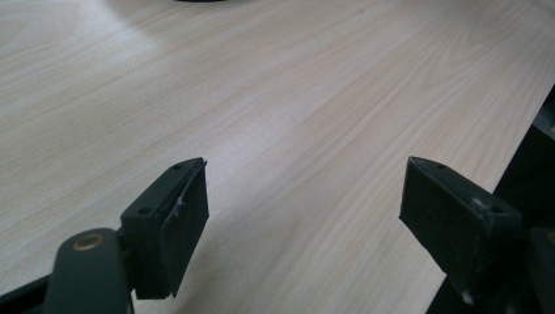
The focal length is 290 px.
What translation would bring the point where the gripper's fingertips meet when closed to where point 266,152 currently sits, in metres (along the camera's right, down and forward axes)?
(-0.016, -0.010, 0.038)

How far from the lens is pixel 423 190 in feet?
0.285

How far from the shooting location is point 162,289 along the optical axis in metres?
0.069

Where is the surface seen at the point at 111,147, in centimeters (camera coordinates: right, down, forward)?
(-8.0, -0.5, 13.6)

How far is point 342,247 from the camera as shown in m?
0.136

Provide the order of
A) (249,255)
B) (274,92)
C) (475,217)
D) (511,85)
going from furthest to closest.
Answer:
(511,85)
(274,92)
(249,255)
(475,217)

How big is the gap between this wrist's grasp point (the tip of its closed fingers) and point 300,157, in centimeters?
4.1

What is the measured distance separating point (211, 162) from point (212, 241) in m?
0.039

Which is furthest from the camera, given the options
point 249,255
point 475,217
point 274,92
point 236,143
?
point 274,92

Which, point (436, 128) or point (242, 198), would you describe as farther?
point (436, 128)

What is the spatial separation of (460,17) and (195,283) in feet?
0.980

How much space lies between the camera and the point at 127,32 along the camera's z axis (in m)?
0.169

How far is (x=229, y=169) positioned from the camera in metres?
0.143

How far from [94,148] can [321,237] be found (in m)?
0.116

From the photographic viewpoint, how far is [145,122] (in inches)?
5.71

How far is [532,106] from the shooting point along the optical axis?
0.706 feet

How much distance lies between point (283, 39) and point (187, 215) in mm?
150

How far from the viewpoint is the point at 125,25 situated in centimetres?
17.1

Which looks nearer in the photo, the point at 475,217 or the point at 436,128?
the point at 475,217

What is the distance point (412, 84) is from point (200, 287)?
0.605 feet

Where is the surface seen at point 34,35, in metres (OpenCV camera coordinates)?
(-0.133, -0.066, 0.154)

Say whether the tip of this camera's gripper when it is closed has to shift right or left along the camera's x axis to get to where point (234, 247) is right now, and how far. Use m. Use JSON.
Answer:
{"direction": "left", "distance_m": 0.029}

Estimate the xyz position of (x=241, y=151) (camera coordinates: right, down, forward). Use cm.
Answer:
(-1.9, -0.3, 14.9)

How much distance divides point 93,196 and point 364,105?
15.6 cm

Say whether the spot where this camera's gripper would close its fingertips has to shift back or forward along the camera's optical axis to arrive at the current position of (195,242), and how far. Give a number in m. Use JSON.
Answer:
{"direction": "back", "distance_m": 0.024}

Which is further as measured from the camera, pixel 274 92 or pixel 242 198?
pixel 274 92

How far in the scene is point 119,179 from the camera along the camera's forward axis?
5.10 inches
